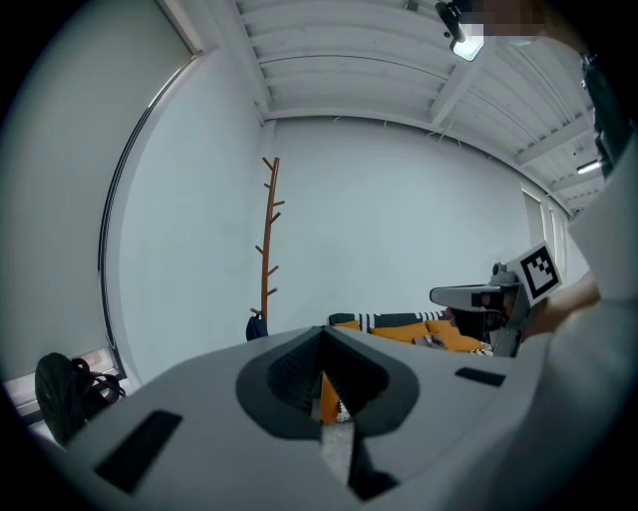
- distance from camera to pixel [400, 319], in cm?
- It's roughly 116.4 cm from the lens.
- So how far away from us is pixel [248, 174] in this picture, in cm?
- Approximately 118.1 cm.
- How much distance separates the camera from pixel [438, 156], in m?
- About 1.231 m.
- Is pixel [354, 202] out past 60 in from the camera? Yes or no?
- No.
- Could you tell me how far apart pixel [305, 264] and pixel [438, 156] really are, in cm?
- My estimate is 185.3 cm.
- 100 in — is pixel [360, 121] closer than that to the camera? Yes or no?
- Yes.
